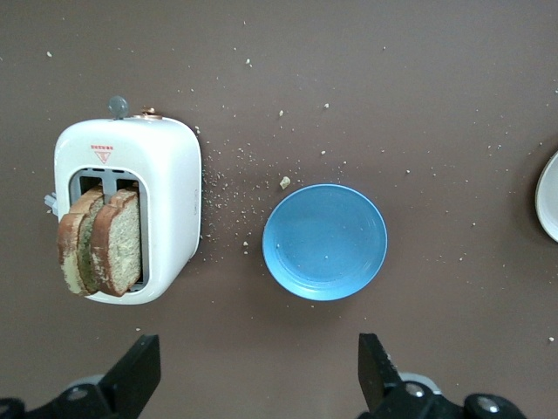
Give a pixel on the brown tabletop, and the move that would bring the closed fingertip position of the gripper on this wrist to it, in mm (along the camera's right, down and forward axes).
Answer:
(418, 78), offset (209, -257, 322)

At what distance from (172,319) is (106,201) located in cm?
29.7

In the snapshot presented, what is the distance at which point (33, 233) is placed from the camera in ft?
1.823

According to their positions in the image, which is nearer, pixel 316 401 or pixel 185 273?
pixel 185 273

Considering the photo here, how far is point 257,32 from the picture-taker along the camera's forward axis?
47.2 centimetres

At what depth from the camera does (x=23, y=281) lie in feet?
1.902

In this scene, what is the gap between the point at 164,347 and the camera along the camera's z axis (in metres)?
0.616

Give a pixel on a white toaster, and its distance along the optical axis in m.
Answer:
(173, 201), 0.399 m

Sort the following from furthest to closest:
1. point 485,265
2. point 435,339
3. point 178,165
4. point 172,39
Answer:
point 435,339 > point 485,265 > point 172,39 > point 178,165

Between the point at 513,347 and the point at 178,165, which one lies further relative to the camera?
the point at 513,347

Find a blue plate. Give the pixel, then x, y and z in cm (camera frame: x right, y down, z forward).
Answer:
[325,242], at (7.1, 4.7, 55.2)

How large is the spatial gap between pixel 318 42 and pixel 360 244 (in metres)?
0.311

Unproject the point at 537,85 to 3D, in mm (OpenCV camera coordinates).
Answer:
(372, -186, 487)

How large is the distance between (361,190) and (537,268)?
0.336 meters

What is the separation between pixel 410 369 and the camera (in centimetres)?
62.5

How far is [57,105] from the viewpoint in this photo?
500 millimetres

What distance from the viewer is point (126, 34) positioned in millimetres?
473

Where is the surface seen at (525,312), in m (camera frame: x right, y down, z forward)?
(0.429, 0.174, 0.590)

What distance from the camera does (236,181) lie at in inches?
20.87

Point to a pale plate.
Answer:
[549, 196]

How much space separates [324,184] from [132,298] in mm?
302
